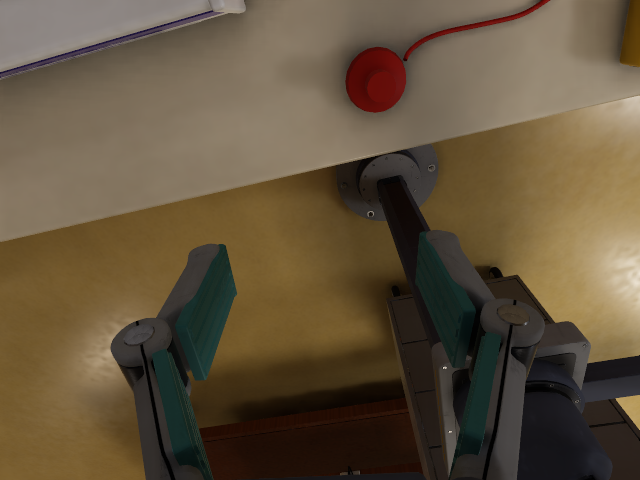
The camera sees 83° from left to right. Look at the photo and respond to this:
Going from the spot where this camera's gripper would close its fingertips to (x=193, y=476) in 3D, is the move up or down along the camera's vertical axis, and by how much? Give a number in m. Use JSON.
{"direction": "down", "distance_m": 0.034}

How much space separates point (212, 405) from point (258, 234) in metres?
1.182

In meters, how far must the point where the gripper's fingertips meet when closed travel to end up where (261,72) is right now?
0.265

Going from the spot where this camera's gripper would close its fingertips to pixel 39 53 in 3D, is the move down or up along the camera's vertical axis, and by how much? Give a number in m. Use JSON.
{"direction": "up", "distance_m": 0.142}

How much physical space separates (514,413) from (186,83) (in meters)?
0.359

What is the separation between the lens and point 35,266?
59.90 inches

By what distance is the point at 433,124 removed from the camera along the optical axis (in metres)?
0.358

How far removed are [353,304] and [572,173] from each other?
0.998 meters

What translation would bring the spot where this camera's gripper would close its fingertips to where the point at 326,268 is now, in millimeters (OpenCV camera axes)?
(26, 109, 1400)

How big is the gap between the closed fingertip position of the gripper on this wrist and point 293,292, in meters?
1.490

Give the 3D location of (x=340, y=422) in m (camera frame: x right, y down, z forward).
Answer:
(0.101, 0.901, 1.771)

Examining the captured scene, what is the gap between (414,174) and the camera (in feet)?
3.935

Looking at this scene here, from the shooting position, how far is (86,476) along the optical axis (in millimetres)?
2438

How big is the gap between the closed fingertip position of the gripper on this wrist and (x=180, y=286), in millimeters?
51

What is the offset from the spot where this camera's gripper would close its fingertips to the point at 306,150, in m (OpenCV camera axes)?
(-0.015, -0.106, 0.235)

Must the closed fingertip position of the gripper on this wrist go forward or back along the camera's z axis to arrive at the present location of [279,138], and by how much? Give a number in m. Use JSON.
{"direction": "forward", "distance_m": 0.228}

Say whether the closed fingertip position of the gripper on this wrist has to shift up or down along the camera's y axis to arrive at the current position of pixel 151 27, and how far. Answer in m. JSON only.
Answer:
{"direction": "up", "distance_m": 0.158}

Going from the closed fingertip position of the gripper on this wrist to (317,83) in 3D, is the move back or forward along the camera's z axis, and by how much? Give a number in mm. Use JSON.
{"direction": "forward", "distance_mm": 202}

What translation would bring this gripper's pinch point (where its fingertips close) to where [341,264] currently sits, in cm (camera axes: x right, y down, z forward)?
(9.0, 9.1, 139.0)

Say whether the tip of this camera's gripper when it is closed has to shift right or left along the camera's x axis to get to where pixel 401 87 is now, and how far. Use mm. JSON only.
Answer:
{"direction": "right", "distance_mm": 72}
